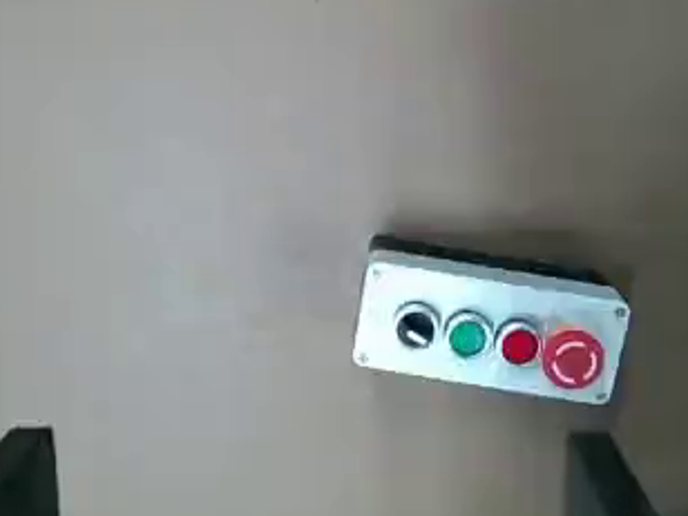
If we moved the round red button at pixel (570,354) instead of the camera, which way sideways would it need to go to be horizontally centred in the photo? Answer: left
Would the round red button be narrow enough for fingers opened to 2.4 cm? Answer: no
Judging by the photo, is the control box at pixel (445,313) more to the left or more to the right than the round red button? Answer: left
